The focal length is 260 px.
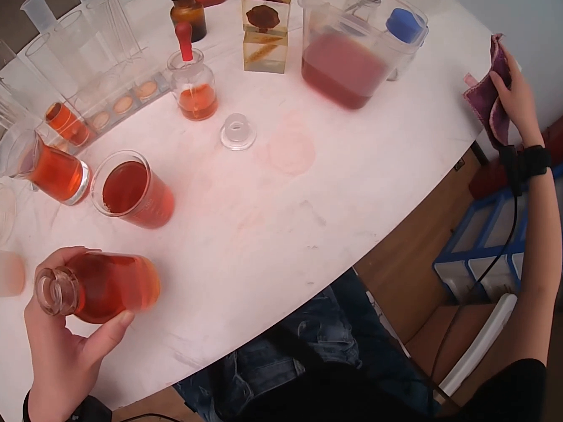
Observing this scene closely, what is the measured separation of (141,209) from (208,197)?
80 mm

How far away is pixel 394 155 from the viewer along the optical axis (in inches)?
10.98

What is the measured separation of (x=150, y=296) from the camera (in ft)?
0.612

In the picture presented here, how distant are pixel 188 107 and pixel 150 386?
0.303m

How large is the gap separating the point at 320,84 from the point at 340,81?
27 mm

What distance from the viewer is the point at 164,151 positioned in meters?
0.254

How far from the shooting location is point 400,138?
0.940 feet

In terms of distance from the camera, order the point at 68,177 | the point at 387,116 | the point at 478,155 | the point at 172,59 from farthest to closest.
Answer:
the point at 478,155 → the point at 387,116 → the point at 68,177 → the point at 172,59

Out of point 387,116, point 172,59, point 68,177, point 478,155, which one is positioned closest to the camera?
point 172,59

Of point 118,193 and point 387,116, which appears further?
point 387,116

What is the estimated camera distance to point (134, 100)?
10.20 inches

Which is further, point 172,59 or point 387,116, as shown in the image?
point 387,116

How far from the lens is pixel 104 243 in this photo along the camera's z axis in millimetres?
223

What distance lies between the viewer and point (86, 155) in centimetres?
24.1

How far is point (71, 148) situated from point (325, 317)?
0.447 metres

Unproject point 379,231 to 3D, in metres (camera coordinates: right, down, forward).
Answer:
(0.103, 0.020, 0.256)

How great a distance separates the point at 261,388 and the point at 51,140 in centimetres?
42.5

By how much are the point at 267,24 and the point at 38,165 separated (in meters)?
0.280

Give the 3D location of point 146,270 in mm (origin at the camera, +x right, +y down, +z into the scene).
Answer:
(-111, 50, 189)

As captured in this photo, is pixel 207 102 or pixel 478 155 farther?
pixel 478 155

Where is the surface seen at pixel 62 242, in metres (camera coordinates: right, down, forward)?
(-0.249, 0.034, 0.214)

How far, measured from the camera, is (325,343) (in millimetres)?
351

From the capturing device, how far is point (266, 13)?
0.721 feet
